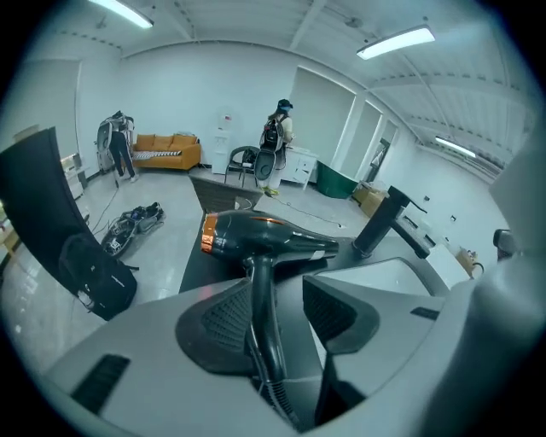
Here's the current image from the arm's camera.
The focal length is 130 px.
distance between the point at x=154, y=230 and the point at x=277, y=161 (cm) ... 175
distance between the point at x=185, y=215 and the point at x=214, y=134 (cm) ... 157
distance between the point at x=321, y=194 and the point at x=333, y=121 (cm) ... 175
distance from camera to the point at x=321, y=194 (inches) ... 110
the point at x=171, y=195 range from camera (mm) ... 1497
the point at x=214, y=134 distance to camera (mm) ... 1921
